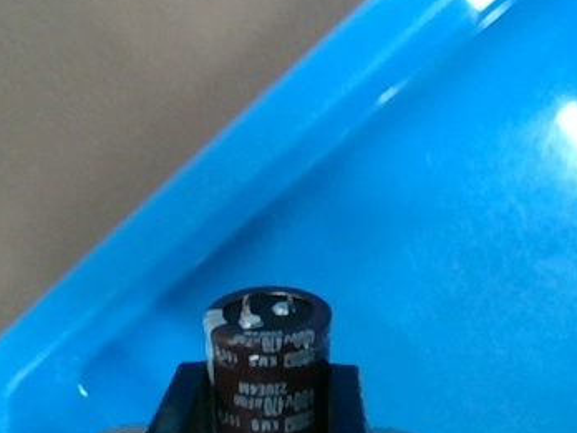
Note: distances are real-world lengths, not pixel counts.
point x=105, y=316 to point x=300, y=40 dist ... 10 centimeters
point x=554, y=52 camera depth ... 17 centimeters
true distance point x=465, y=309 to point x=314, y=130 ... 8 centimeters
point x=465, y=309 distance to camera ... 19 centimeters
